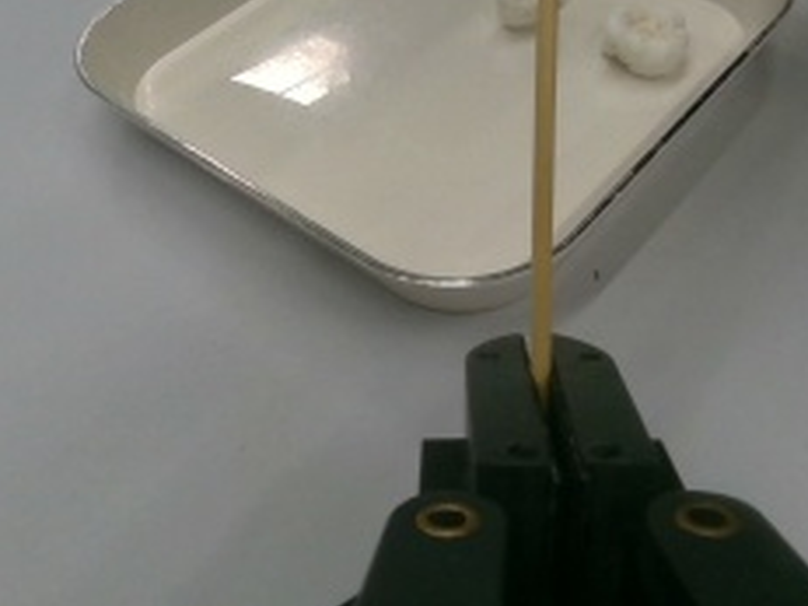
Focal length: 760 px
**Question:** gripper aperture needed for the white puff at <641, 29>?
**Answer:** Approx. 2.2 cm.

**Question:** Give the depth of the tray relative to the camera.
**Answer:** Approx. 21.5 cm.

